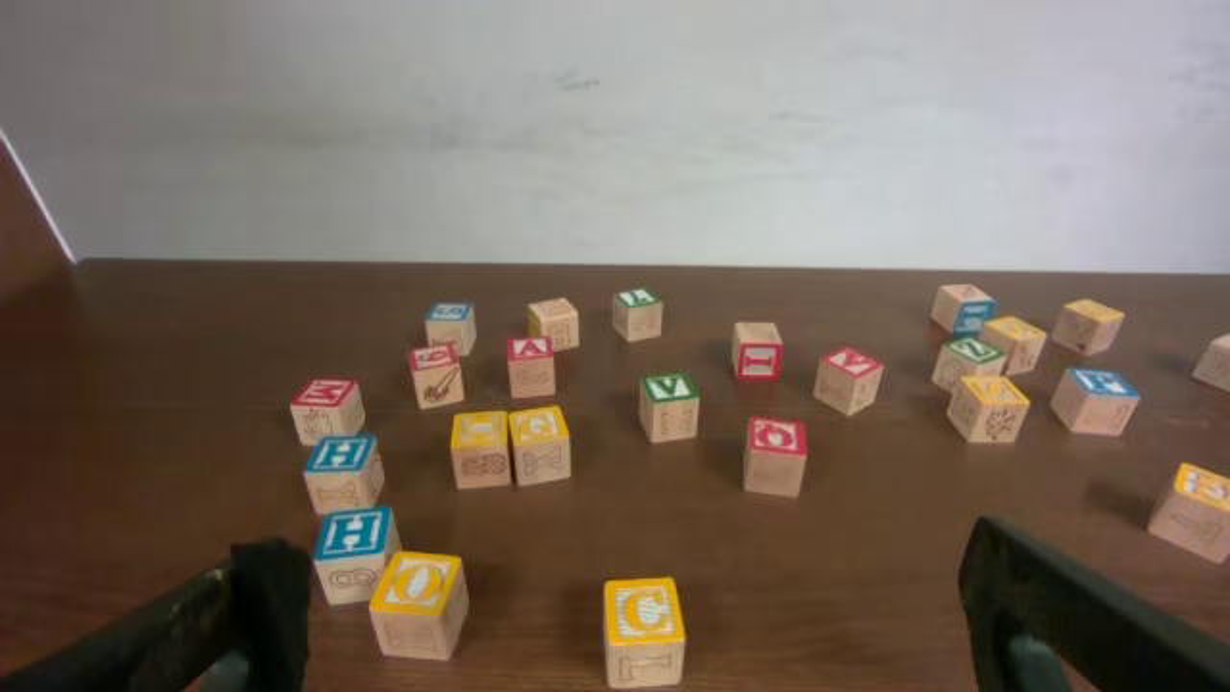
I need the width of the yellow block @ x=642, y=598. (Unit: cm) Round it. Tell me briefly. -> The span of the yellow block @ x=642, y=598 from edge to edge is 3 centimeters.
